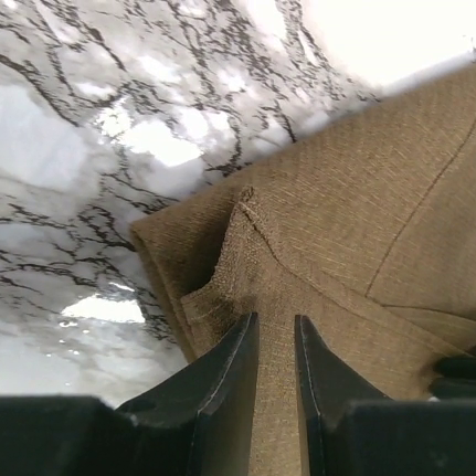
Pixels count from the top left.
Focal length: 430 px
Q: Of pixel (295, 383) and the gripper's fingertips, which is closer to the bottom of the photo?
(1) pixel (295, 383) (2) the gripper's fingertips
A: 1
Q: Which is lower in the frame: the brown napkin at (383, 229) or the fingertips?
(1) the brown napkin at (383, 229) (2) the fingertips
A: 2
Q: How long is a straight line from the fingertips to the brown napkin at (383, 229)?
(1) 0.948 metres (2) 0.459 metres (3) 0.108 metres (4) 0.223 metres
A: 3
